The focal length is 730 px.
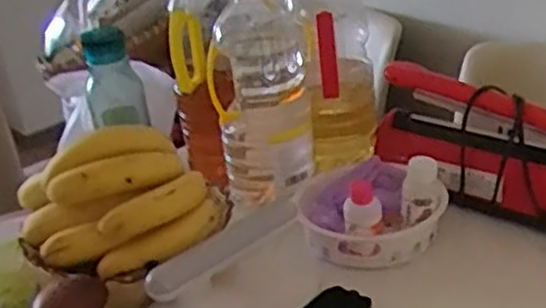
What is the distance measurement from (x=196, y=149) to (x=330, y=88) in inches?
7.53

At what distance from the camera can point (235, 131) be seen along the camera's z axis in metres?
0.811

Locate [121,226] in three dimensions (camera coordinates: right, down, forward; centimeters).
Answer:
(-13.2, 6.4, 64.9)

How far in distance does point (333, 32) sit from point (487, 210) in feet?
0.846

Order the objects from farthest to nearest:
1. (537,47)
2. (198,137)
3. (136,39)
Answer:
(136,39) > (537,47) > (198,137)

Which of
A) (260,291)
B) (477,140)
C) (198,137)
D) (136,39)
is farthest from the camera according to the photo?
(136,39)

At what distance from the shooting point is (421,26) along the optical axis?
1133 millimetres

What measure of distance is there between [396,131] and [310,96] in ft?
0.379

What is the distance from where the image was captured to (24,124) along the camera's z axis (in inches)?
81.19

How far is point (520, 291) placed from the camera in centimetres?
68.0

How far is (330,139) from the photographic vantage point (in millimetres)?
891

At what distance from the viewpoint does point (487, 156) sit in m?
0.757

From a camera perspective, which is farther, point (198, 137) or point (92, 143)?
point (198, 137)

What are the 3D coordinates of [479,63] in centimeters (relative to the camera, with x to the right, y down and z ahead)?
(29.1, -12.8, 102.4)

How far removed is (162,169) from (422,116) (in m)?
0.318

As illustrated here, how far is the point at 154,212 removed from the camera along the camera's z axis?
0.662 metres

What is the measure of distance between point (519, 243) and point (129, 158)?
0.396 m

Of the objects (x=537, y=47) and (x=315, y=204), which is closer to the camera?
(x=315, y=204)

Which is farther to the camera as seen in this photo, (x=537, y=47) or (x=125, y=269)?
(x=537, y=47)

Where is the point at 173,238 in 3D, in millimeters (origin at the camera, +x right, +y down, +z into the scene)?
(-91, 77, 676)

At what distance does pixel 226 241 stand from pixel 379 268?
15.4 cm

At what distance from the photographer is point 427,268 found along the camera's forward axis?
0.716 m

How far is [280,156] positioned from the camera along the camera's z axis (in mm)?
800
